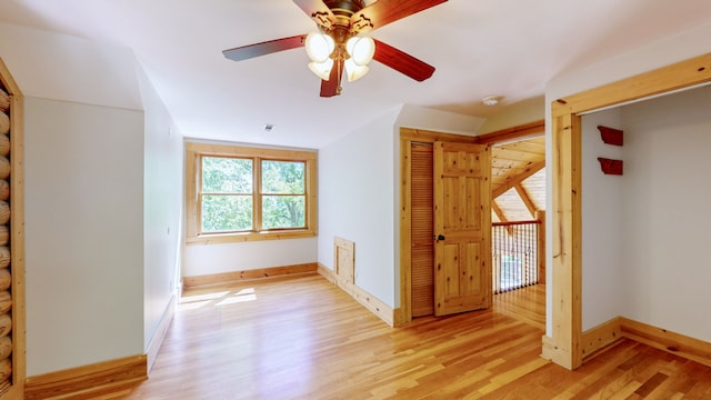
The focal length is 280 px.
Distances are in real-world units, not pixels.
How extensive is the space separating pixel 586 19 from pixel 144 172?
3025 millimetres

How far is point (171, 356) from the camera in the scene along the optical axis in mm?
2449

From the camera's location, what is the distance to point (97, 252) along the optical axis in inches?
79.9

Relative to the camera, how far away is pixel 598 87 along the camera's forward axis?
2.03 meters

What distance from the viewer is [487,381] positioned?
82.2 inches

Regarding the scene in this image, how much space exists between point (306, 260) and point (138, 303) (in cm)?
313

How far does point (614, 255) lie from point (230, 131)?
4646 mm

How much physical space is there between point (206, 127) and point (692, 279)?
530 centimetres

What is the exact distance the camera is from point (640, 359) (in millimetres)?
2346

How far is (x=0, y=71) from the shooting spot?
1.66m

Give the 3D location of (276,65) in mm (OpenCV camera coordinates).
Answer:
(-565, -960, 2000)

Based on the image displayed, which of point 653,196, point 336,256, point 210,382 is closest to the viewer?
point 210,382

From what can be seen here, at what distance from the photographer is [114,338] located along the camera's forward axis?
2068 millimetres

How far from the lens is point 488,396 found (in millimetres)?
1934

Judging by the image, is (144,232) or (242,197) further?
(242,197)

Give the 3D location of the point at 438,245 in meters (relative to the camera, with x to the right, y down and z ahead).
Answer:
(0.95, 0.51, 3.21)

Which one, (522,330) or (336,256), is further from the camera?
(336,256)

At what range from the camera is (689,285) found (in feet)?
7.98

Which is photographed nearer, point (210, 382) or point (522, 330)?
point (210, 382)

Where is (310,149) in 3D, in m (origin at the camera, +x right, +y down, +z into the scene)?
(-0.83, -0.93, 5.20)

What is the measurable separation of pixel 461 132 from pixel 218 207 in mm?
3865

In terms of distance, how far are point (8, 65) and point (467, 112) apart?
3630mm

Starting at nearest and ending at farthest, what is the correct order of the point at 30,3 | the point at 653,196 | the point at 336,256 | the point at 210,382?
the point at 30,3 < the point at 210,382 < the point at 653,196 < the point at 336,256
